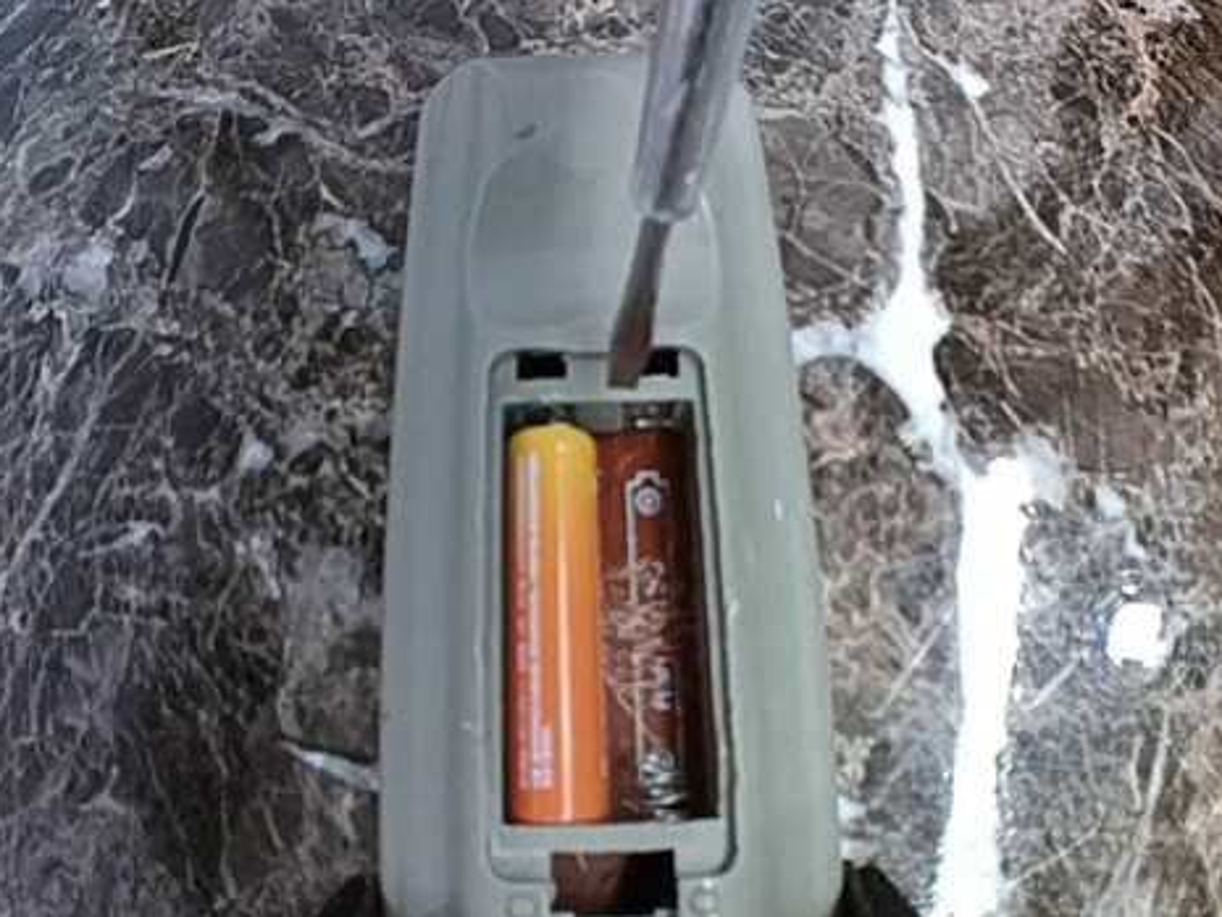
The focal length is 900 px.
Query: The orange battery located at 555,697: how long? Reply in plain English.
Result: About 1.6 inches, I think.
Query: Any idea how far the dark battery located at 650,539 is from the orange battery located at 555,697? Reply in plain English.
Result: Around 0.8 inches, point to point.
